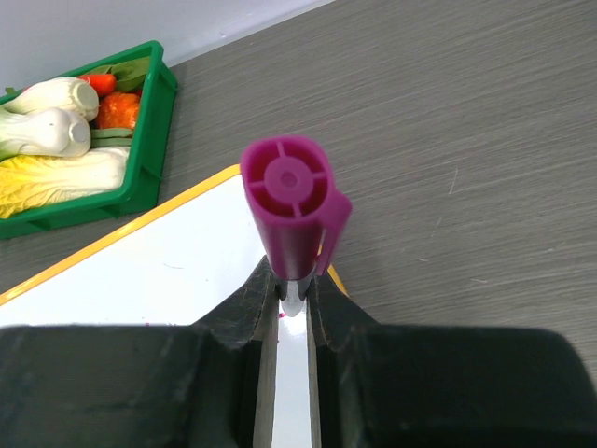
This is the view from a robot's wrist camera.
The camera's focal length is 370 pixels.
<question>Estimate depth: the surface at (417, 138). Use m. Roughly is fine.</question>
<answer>Approximately 0.37 metres.</answer>
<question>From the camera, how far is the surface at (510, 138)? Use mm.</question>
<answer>Approximately 333 millimetres.</answer>
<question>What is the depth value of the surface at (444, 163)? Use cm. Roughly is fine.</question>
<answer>Approximately 35 centimetres.</answer>
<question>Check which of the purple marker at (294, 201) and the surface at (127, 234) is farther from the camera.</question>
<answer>The surface at (127, 234).</answer>
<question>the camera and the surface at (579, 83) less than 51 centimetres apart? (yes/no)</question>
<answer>Yes.</answer>
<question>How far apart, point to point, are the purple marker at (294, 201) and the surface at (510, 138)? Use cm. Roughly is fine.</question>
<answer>Approximately 34 centimetres.</answer>
